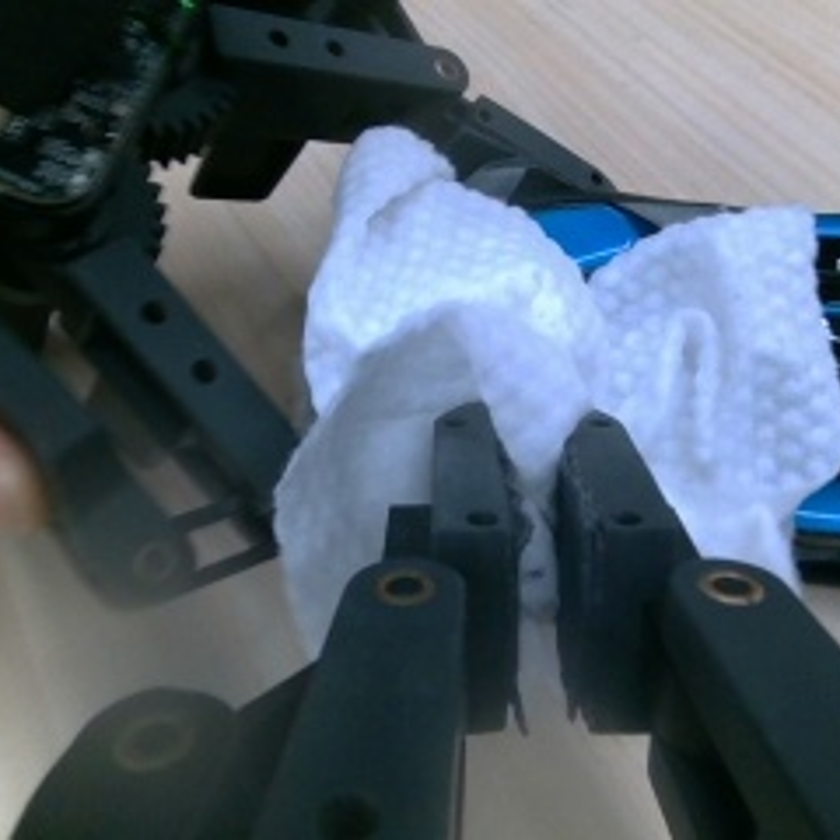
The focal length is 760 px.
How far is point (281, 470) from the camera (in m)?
0.096
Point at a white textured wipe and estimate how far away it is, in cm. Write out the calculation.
Pixel: (456, 316)
Edge pixels: (310, 380), (838, 465)
Apparent size = sqrt((838 - 310)^2 + (465 - 380)^2) = 535 px
Real size: about 6.4 cm
Depth = focal length * real size / apparent size = 760 * 6.4 / 535 = 9.1 cm
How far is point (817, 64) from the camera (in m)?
0.187
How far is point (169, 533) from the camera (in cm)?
9.6
